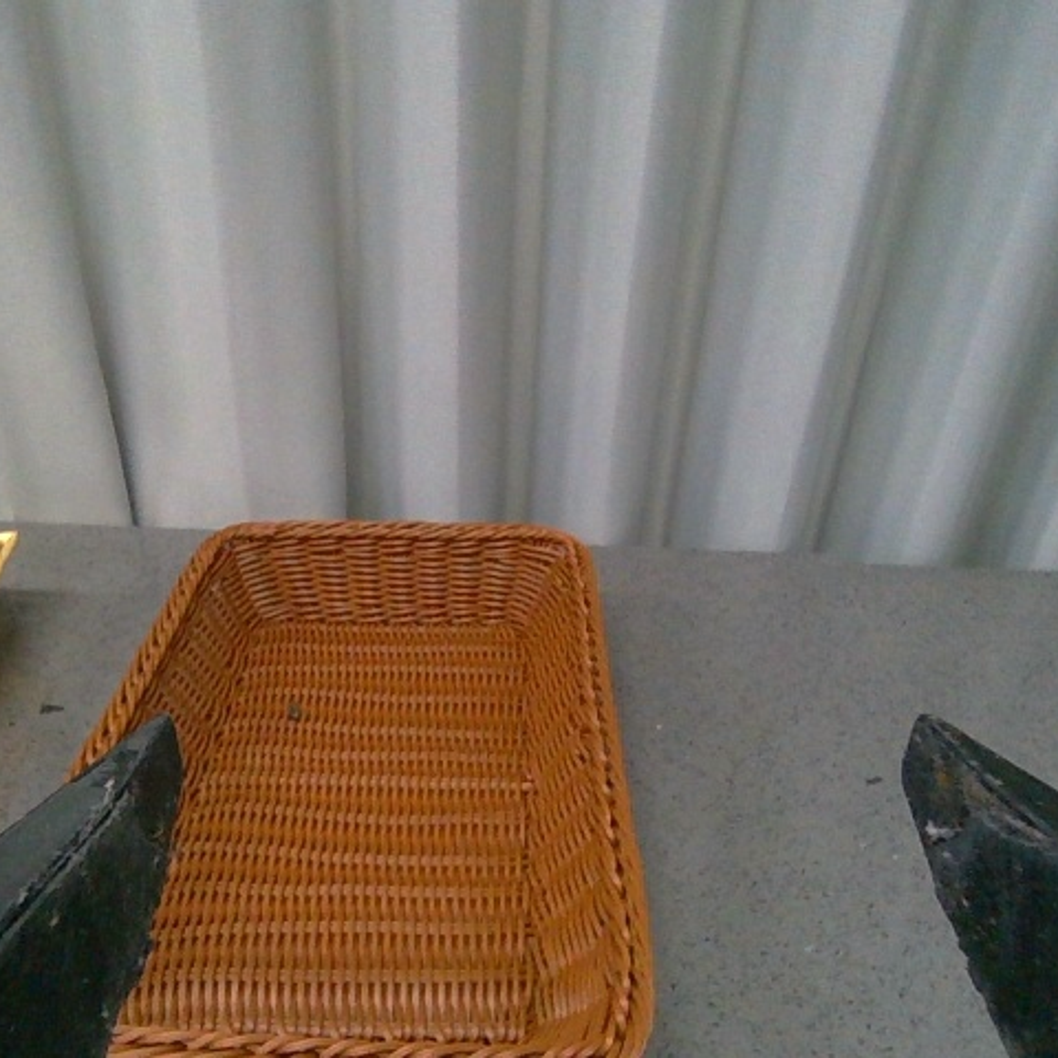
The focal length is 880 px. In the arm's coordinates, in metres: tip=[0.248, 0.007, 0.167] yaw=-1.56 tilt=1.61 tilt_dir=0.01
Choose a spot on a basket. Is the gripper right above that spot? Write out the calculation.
Basket: pixel (404, 876)
Going straight down, the gripper lands: below the image
Error right in the image ≈ -0.035 m
Error up in the image ≈ 0.205 m
Image right, in the arm's axes = (cos(yaw), sin(yaw)) = (cos(-1.56), sin(-1.56)) = (0.011, -1.000)
Image up, in the arm's axes = (-sin(yaw), cos(yaw)) = (1.000, 0.011)
Move = error right × image right + error up × image up = -0.035 × (0.011, -1.000) + 0.205 × (1.000, 0.011) = (0.205, 0.037) m
New position = tip + move = (0.248, 0.007) + (0.205, 0.037) = (0.453, 0.044) m
Distance to move = √(0.205² + 0.037²) = 0.208 m
Lined up (within 0.02 m)? 0.208 ≥ 0.02, so no
